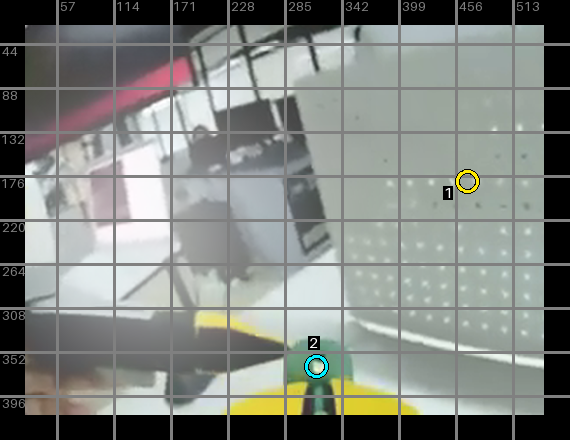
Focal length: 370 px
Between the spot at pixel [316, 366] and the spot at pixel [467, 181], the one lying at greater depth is the spot at pixel [467, 181].
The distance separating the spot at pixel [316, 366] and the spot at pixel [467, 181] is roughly 290 mm.
